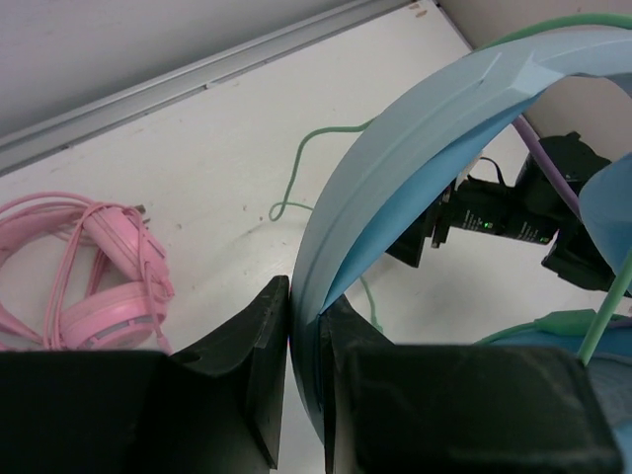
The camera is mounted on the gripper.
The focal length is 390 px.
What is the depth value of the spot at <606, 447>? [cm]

3.0 cm.

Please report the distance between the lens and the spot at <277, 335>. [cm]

10.5 cm.

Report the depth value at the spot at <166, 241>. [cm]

49.3 cm.

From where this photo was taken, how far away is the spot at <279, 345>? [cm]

11.0 cm.

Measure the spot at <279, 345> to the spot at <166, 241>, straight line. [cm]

42.6 cm.

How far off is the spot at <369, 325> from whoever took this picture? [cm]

9.5 cm.

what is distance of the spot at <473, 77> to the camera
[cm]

9.7 cm.

